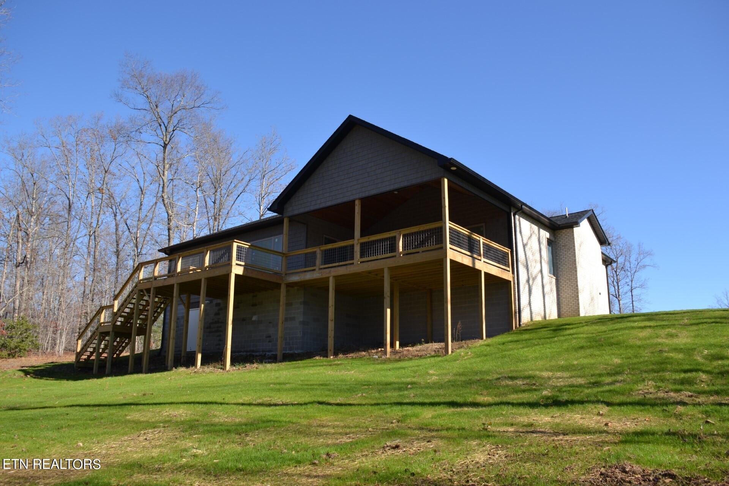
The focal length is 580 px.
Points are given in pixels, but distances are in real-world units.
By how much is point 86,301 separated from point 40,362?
14.4 metres

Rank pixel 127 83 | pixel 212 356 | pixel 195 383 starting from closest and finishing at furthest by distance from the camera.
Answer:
pixel 195 383
pixel 212 356
pixel 127 83

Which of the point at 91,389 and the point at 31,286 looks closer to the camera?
the point at 91,389

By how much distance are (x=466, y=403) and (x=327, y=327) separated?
1301 cm

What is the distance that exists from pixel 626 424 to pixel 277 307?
16.7 metres

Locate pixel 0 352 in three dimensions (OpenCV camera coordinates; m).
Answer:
(-17.98, 5.42, 28.66)

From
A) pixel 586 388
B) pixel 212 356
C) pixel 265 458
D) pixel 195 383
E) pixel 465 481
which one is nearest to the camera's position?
pixel 465 481

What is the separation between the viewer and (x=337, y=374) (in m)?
15.1

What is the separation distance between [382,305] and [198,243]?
10173mm

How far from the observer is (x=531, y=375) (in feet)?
40.3

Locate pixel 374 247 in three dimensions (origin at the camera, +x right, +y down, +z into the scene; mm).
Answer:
(364, 152, 20219)

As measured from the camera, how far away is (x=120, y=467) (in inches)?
309

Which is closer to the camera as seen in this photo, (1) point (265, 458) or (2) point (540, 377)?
(1) point (265, 458)

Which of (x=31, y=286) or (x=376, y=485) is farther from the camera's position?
(x=31, y=286)

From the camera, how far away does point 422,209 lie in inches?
913

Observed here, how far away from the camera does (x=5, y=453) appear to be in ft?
29.1

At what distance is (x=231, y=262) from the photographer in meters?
20.4

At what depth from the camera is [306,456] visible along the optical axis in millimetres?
7703

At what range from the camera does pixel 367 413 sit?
10.2 metres

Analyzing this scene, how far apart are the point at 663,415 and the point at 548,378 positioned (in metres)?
3.50

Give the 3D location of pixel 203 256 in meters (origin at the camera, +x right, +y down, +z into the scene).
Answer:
(-5.96, 0.50, 21.53)

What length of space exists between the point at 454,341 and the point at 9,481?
14.6 m

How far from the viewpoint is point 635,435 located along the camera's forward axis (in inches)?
295
